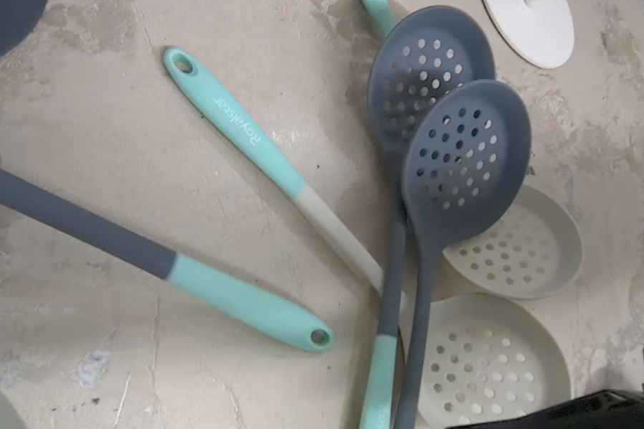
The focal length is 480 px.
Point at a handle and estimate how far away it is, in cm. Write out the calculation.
Location: (199, 85)
Endpoints: (166, 49), (382, 281)
Size in pixels = sqrt((382 - 166)**2 + (281 - 49)**2) = 317 px
Actual size ~ 18.6 cm
Depth = focal length * actual size / size in pixels = 480 * 18.6 / 317 = 28.2 cm
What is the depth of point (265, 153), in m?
0.29
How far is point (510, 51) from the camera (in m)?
0.46
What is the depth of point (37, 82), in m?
0.25
